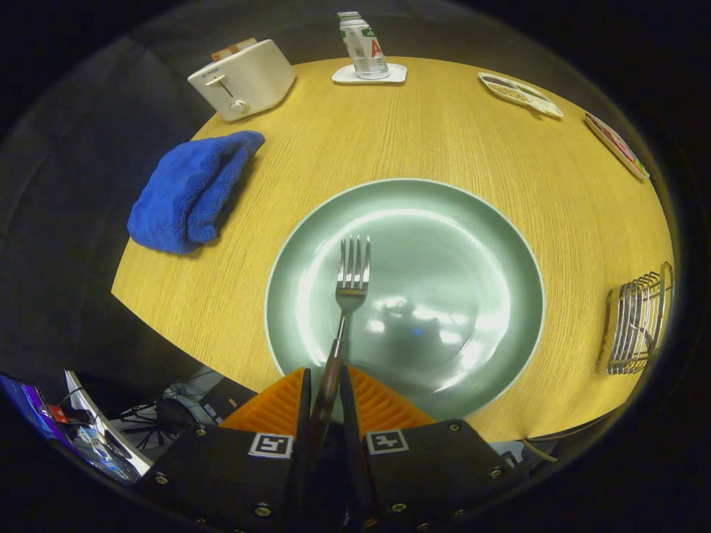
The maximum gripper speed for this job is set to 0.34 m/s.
What's the distance to the fork at pixel (347, 311) from the camera position, in m? Reply in plain English. Answer: Approximately 0.171m.
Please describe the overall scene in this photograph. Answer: A gripper with orange fingers holds a piece of cutlery above a large, pale green dish on a light wooden surface. A folded piece of fabric, a white toaster, a can and a wire rack are arranged around it. The surroundings beyond the table are mostly dark.
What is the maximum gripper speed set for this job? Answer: 0.34 m/s
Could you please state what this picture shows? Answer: The picture shows a wide-angle view of a robotic or hand-held gripper working over a table set with a dish and various household items.
Does the blue towel at pixel (193, 192) or the point at (375, 114) sit farther from the camera? Reply in plain English. Answer: The point at (375, 114), by depth.
in the picture how much farther away the point at (161, 149) is than the green plate at pixel (496, 244)
(in m) Reply in plain English. Answer: Just about 0.217m.
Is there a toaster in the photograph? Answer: Yes, there is a white toaster.
quick q: the wooden table at pixel (421, 126) under 0.1m from the cam? Answer: no
